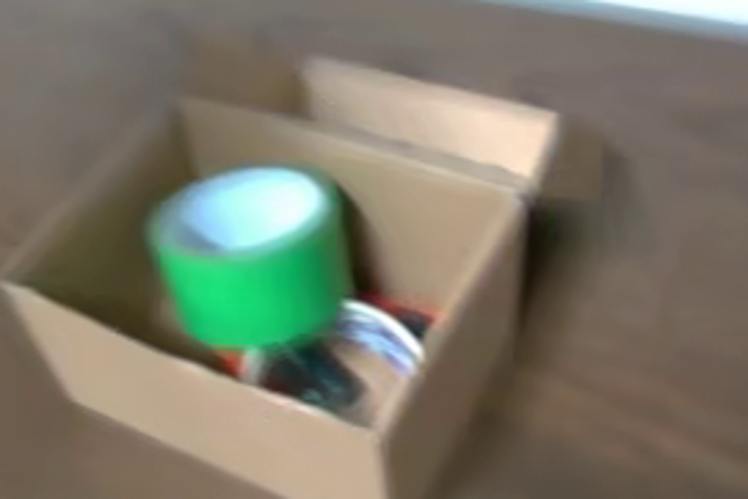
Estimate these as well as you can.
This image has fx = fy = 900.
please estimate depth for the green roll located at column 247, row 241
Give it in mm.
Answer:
412
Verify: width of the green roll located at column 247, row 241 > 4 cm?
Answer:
Yes
